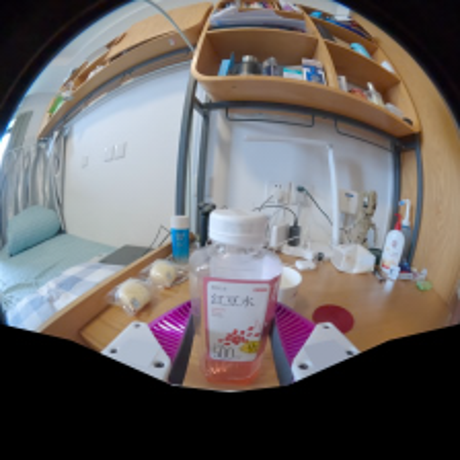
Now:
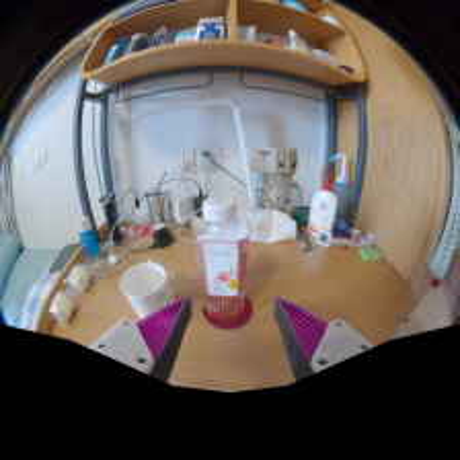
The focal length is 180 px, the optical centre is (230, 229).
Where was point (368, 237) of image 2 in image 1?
[422, 272]
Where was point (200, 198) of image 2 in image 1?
[294, 227]
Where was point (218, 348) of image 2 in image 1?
hidden
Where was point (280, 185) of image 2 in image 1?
[362, 224]
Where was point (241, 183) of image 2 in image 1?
[328, 221]
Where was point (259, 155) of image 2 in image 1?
[345, 196]
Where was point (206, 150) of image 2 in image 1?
[300, 186]
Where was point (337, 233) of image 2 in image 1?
[402, 268]
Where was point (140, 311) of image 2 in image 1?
hidden
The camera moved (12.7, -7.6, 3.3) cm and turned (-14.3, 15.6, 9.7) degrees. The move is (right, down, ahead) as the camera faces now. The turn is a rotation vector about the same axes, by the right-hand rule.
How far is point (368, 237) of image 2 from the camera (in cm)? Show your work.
Match in image 1: (422, 272)
Lens distortion: too large to triangulate
Depth: about 43.0 cm
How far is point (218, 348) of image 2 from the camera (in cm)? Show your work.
Match in image 1: hidden, so can't triangulate
Depth: about 22.1 cm
